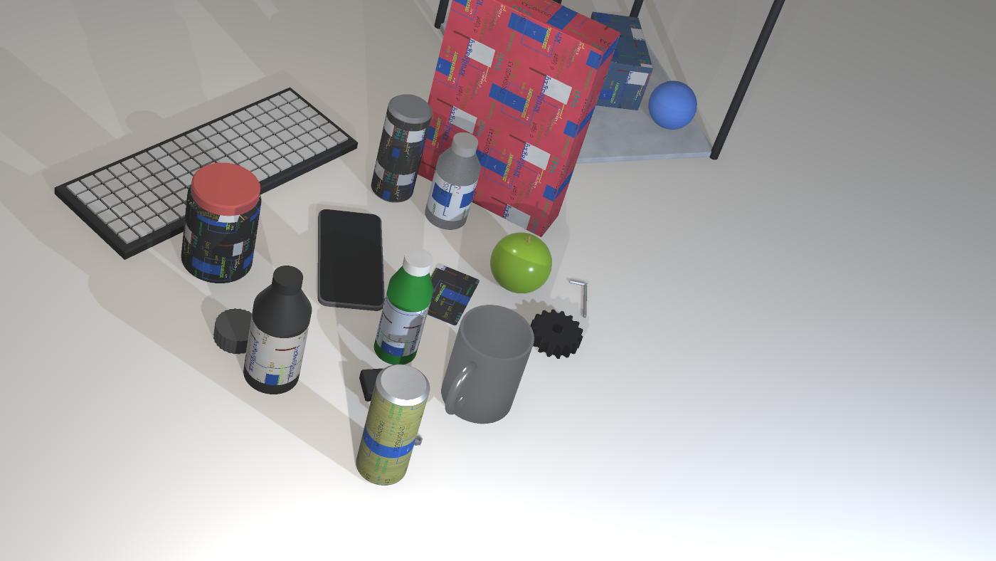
<question>Which sits in front relative to the camera, point (30, 429) or the keyboard at (164, 170)?</question>
<answer>point (30, 429)</answer>
<question>What is the depth value of the bottle at (405, 309) (feet)? Round it.</question>
<answer>5 ft</answer>
<question>what depth is the jar at (220, 223) at
(Unit: feet) Round it.</question>
<answer>5 ft</answer>
